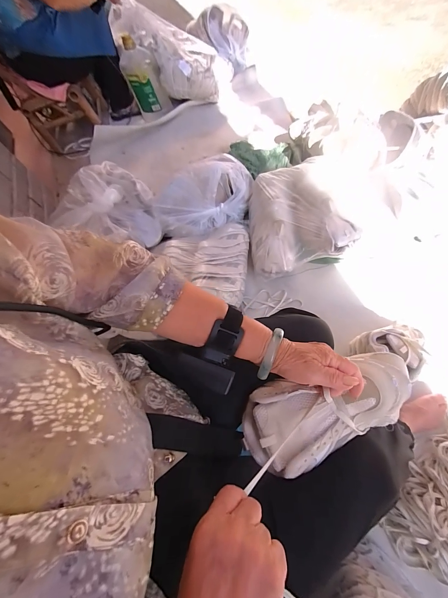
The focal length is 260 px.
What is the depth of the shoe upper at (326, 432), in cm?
35.2
